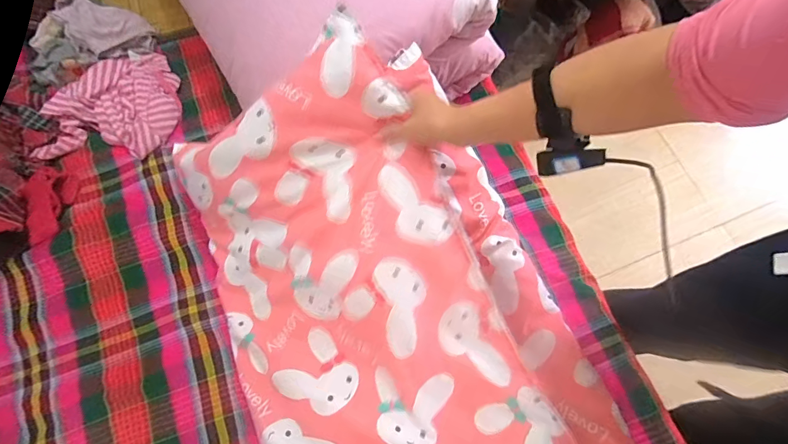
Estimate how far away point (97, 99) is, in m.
0.806
